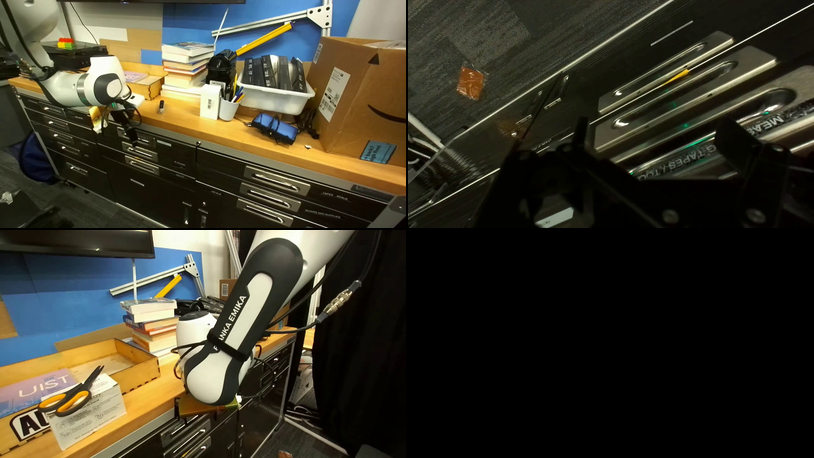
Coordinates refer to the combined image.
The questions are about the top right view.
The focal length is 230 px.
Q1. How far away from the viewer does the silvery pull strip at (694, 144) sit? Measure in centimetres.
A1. 18.3cm.

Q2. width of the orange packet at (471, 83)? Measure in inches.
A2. 4.5in.

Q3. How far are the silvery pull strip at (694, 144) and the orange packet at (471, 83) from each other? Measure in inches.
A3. 46.1in.

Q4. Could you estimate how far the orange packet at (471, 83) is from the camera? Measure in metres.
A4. 1.088m.

